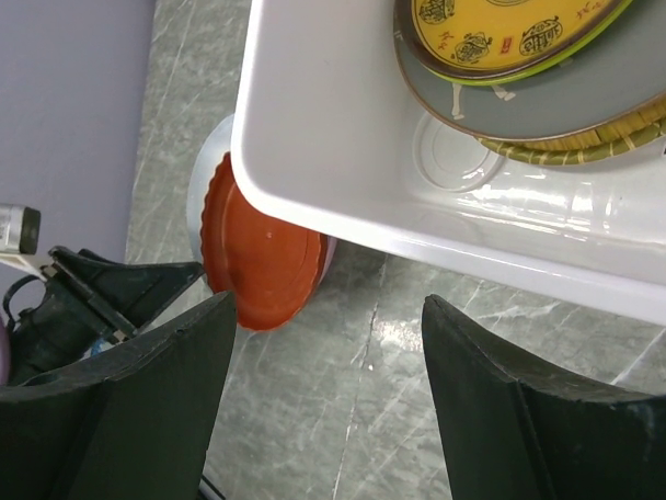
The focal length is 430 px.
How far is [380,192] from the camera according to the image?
32.4cm

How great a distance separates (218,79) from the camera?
55.2 centimetres

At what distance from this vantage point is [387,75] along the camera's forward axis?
1.035 feet

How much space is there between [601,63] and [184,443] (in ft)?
0.798

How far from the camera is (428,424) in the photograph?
0.357 metres

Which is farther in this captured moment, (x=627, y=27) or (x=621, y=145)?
(x=621, y=145)

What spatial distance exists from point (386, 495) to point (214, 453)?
27.0 cm

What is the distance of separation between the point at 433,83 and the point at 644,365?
22.0 centimetres

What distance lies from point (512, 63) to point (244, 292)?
0.996 feet

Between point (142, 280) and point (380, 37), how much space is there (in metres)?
0.285

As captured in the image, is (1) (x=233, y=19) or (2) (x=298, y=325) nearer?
(2) (x=298, y=325)

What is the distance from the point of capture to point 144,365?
0.085 meters

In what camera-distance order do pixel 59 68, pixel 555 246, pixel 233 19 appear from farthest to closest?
1. pixel 59 68
2. pixel 233 19
3. pixel 555 246

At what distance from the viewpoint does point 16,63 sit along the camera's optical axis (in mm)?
592

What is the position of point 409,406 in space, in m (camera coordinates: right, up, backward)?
(0.066, -0.135, -0.369)

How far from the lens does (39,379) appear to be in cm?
8.1

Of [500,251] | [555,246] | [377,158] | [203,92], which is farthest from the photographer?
[203,92]

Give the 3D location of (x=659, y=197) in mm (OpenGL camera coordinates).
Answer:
(186, 30, -238)

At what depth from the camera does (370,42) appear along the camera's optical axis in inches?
11.67

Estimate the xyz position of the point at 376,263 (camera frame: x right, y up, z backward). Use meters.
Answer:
(0.040, -0.012, -0.392)

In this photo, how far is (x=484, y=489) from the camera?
0.082 m

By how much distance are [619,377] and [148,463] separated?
28.9 centimetres

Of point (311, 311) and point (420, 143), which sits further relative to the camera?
point (311, 311)
